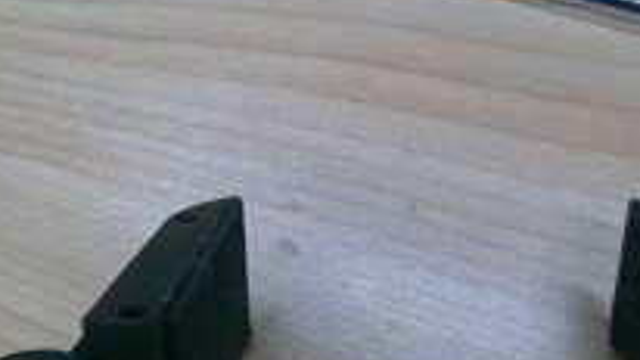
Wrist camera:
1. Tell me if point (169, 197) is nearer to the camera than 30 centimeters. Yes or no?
Yes
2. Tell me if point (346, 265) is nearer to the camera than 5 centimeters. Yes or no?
No
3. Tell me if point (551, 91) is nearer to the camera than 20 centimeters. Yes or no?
Yes
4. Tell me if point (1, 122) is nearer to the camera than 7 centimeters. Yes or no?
No
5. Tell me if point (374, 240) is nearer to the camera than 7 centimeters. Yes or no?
No
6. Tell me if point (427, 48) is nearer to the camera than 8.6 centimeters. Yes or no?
No
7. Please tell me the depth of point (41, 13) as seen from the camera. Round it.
15 centimeters
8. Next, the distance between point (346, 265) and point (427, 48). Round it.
5 centimeters
